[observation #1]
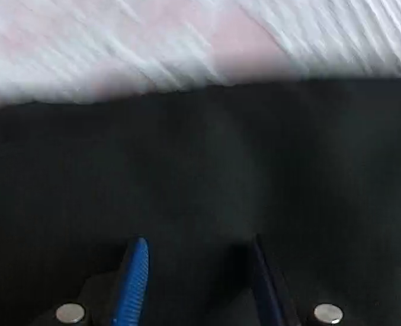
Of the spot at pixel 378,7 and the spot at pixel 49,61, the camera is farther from the spot at pixel 49,61.
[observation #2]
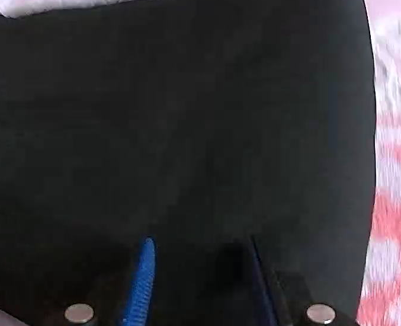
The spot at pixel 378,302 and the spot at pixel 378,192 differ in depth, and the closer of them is the spot at pixel 378,302.
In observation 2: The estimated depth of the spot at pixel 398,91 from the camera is 22 centimeters.
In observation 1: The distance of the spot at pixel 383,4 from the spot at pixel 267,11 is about 8 centimeters.
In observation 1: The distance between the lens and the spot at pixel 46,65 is 23 centimeters.
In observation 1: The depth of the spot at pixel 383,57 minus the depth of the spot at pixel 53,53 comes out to -5 centimeters.
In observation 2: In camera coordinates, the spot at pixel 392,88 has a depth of 22 centimeters.
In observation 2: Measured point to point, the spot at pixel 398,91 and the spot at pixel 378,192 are 8 centimeters apart.
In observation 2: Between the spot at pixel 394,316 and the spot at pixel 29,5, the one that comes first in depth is the spot at pixel 394,316.
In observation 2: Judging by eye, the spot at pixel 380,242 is 18 centimeters from the camera.
